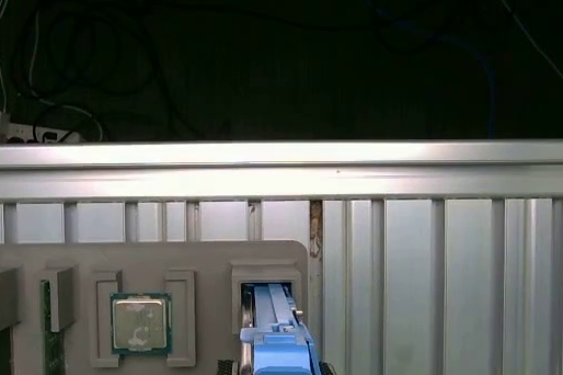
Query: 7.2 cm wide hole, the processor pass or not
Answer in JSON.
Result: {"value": true}
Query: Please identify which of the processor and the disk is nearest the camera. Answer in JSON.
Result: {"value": "disk"}
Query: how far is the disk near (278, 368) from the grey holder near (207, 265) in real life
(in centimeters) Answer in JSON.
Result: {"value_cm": 14.9}
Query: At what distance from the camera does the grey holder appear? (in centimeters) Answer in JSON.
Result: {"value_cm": 27.3}
